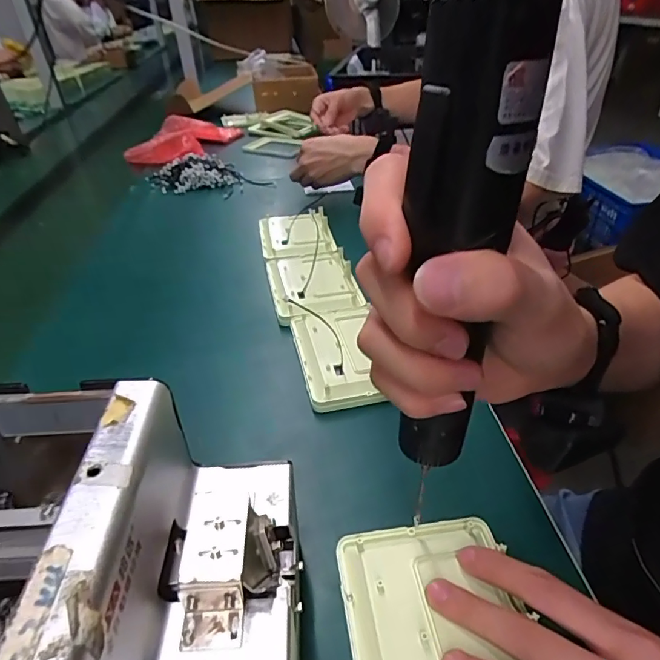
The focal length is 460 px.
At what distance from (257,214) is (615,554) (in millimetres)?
681

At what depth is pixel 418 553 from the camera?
0.280m

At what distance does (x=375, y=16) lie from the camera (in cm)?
236.1

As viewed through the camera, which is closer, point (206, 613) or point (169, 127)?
point (206, 613)

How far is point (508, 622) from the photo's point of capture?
22.8 cm

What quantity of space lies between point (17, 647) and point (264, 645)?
9.5 cm

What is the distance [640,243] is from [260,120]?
101.6cm

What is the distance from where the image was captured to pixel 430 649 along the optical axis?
234 mm

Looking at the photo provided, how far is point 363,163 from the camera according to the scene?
27.45 inches

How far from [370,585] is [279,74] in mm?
1451

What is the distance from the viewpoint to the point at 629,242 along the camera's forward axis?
37.8 cm

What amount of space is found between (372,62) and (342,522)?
177.1 cm

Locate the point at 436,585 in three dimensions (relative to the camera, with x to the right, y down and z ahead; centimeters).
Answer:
(6.0, 14.3, 25.5)

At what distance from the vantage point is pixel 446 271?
0.164 metres

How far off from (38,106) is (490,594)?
1.816m

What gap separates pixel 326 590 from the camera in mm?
280

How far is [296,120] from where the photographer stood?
3.779ft

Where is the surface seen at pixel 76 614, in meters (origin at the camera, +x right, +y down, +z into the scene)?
(-0.075, 0.084, 0.135)

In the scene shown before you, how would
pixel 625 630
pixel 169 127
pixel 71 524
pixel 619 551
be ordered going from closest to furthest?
pixel 71 524
pixel 625 630
pixel 619 551
pixel 169 127

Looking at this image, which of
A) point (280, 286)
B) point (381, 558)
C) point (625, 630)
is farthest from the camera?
point (280, 286)

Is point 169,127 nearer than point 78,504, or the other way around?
point 78,504

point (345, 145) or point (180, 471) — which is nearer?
point (180, 471)

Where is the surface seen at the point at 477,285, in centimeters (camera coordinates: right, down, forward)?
(5.1, -1.5, 16.2)
